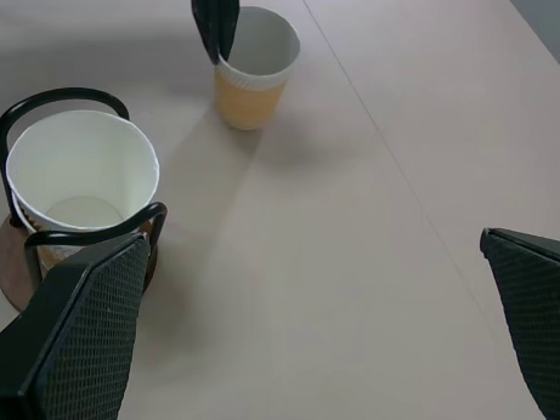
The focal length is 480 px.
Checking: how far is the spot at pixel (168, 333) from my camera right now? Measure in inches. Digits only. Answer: 13.0
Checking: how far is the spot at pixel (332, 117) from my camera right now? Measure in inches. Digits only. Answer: 19.1
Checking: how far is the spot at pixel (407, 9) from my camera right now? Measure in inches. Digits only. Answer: 24.9
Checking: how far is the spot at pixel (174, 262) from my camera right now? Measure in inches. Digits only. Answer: 13.9
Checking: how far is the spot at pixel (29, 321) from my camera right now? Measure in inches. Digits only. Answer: 2.6
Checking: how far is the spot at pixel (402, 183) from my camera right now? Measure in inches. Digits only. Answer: 18.9
